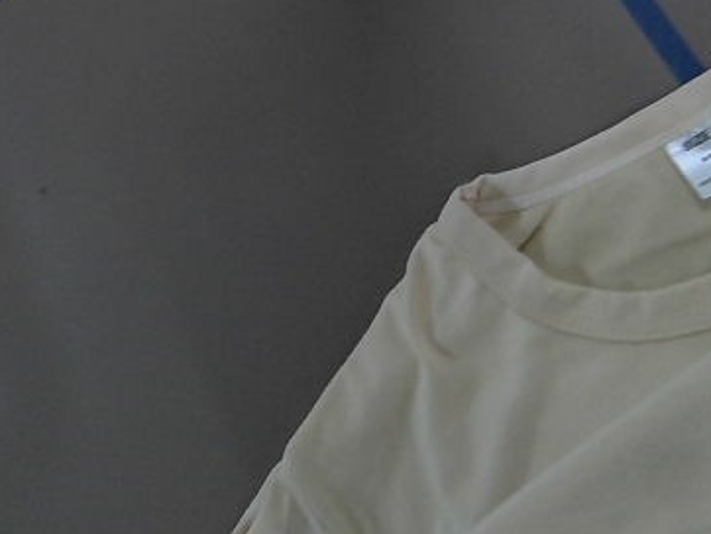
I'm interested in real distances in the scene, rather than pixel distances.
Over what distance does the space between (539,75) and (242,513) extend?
0.719 ft

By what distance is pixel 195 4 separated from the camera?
42.0 cm

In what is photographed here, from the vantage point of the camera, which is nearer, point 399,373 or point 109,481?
point 399,373

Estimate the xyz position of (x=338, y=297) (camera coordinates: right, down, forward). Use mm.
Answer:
(-7, 13, 384)

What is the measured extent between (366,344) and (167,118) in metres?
0.145

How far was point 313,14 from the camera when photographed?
0.397 metres

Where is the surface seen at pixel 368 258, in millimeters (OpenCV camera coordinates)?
(5, -4, 380)

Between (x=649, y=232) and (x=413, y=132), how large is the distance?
3.97 inches

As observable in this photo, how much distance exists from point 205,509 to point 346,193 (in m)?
0.149

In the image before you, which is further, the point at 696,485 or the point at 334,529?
the point at 334,529

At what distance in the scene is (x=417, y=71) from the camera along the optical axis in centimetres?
37.8

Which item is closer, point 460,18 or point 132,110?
point 460,18

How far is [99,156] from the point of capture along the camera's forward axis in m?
0.434

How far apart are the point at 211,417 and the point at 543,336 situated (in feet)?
0.488

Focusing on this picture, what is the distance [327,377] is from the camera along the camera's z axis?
38.3 centimetres

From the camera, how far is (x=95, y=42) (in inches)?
17.33

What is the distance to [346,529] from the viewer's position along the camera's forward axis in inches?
14.45

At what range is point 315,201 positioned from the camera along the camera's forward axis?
39.0 cm

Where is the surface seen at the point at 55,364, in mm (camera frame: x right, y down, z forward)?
(-143, 47, 433)

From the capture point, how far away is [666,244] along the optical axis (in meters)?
0.335

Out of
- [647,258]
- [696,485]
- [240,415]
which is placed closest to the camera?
[696,485]

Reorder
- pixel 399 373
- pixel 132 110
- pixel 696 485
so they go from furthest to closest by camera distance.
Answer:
pixel 132 110
pixel 399 373
pixel 696 485

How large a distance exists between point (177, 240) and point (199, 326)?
4.1 centimetres
